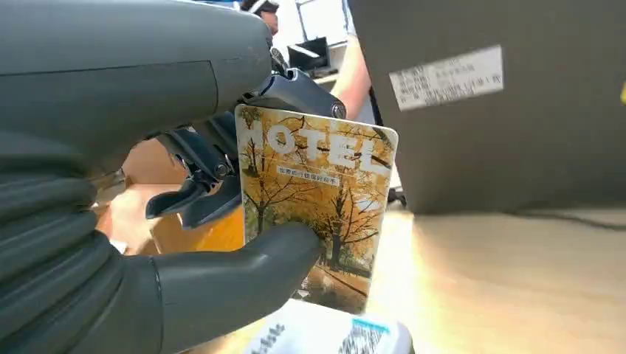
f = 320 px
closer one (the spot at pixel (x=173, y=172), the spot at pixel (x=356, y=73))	spot at pixel (x=173, y=172)
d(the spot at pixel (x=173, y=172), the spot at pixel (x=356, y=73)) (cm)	40.8
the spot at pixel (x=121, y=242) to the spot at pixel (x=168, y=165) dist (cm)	8.6
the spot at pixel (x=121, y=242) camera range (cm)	30.2
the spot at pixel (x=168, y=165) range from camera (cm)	33.0
